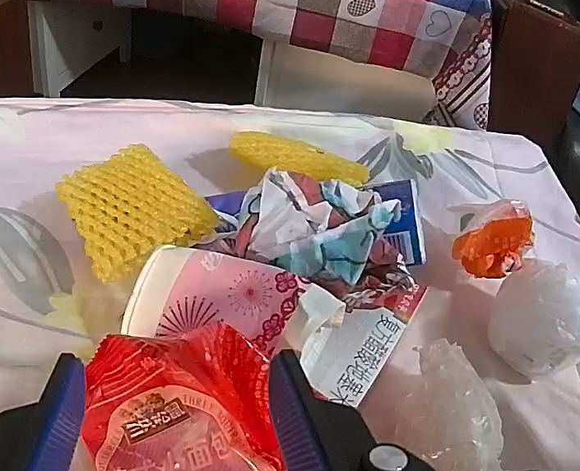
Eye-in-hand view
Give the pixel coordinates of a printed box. 357,347
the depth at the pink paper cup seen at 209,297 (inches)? 7.6
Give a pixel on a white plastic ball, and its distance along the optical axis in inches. 542,322, 8.9 inches
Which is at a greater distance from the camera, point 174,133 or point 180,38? point 180,38
